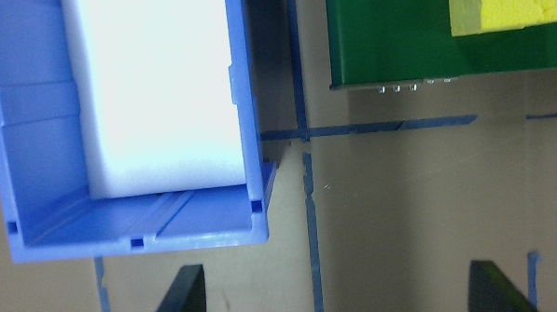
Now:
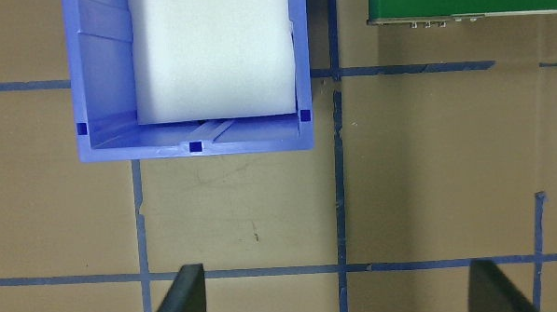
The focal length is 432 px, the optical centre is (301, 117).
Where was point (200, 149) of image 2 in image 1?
[142, 246]
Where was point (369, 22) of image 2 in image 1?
[331, 88]
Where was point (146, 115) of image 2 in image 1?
[98, 189]
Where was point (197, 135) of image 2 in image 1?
[144, 225]
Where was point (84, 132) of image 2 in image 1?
[15, 232]
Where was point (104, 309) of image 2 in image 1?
out of view
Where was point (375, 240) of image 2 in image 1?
[354, 307]
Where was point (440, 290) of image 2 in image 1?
out of view
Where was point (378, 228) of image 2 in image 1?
[357, 295]
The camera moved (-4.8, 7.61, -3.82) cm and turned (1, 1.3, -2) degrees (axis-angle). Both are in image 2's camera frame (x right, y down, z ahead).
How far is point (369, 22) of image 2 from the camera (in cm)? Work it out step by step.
In image 1: (331, 88)
Lens distortion: small
With the camera's turn undone = (331, 88) rotated by (-1, -1.3, 2) degrees = (322, 96)
Disparity in y = 96 - 22 = 74 px
Pixels from centre = 96 - 117 = -21 px
Depth = (focal length * move down - pixels from centre * move ahead) / disparity = (432 * 7.61 - (-21) * (-3.82)) / 74 = (3287.52 - 80.22) / 74 = 3207.3 / 74 = 43.3 cm
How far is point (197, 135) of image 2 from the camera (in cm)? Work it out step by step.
In image 1: (144, 225)
Lens distortion: small
With the camera's turn undone = (144, 225) rotated by (-1, -1.3, 2) degrees = (128, 228)
Disparity in y = 228 - 135 = 93 px
Pixels from centre = 228 - 117 = 111 px
Depth = (focal length * move down - pixels from centre * move ahead) / disparity = (432 * 7.61 - 111 * (-3.82)) / 93 = (3287.52 - (-424.02)) / 93 = 3711.54 / 93 = 39.9 cm
